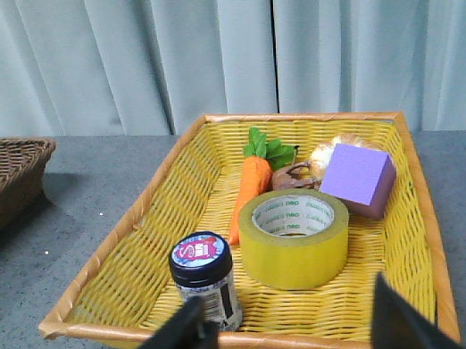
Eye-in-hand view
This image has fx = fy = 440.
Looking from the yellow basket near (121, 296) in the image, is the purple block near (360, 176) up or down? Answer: up
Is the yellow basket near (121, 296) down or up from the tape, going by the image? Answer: down
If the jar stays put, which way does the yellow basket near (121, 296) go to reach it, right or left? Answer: right
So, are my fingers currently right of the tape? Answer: no
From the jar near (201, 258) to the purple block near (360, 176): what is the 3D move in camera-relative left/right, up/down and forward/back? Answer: right: 14.3 centimetres, up: 7.0 centimetres, forward: 13.0 centimetres
